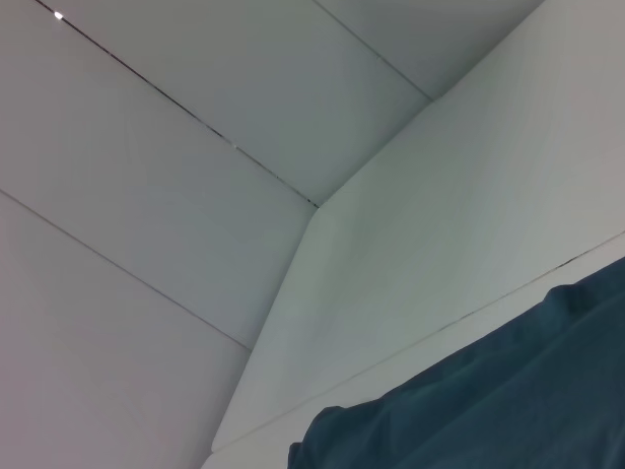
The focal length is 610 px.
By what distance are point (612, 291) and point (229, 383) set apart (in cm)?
81.3

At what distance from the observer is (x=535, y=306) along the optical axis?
19.15 inches

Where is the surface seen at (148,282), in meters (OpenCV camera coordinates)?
(-0.297, 0.088, 1.119)

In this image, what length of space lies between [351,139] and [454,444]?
33.61 inches

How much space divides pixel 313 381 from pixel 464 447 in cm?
36.4

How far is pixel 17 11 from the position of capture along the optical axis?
1.20m

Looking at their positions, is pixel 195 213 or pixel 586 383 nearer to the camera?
pixel 586 383

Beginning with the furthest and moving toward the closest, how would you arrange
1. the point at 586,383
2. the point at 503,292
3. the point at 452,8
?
the point at 452,8, the point at 503,292, the point at 586,383

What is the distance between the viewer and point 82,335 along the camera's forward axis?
40.18 inches

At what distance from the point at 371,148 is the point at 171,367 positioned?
575 mm

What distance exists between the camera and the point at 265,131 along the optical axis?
4.217 feet

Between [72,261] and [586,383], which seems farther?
[72,261]

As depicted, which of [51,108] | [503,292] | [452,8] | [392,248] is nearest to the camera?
[503,292]

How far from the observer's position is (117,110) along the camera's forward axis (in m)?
1.24

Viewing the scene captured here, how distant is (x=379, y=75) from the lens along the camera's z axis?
1.12m

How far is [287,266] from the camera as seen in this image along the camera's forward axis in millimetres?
1303

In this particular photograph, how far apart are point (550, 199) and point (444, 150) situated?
359mm

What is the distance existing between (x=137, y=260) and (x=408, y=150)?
0.53 meters

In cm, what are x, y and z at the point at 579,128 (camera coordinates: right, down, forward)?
(26.0, -10.3, 60.2)

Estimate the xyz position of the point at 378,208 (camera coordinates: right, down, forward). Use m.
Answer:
(0.111, -0.043, 1.025)

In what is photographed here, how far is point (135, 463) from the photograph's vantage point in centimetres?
97.7

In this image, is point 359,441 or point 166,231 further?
point 166,231

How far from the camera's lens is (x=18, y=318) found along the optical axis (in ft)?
3.21
